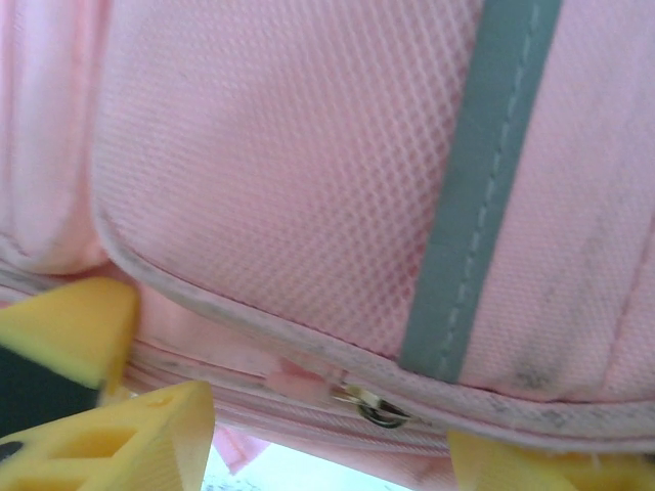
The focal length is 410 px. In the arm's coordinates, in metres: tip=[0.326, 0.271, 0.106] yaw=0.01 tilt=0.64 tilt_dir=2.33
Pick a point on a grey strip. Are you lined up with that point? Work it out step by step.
Grey strip: at (515, 31)
Where the gripper would land if it went straight down: (330, 400)
Offset right in the picture ≈ 0.041 m
Offset up in the picture ≈ 0.068 m
Picture right, in the arm's axes = (cos(yaw), sin(yaw)) = (cos(0.01), sin(0.01)) = (1.000, 0.010)
Picture up, in the arm's axes = (-sin(yaw), cos(yaw)) = (-0.010, 1.000)
Move = offset right · picture right + offset up · picture up = 0.041 · (1.000, 0.010) + 0.068 · (-0.010, 1.000) = (0.040, 0.068) m
New position = tip + move = (0.326, 0.271) + (0.040, 0.068) = (0.366, 0.339) m
Length of the move = √(0.040² + 0.068²) = 0.079 m
Lined up (within 0.02 m)? 0.079 ≥ 0.02, so no
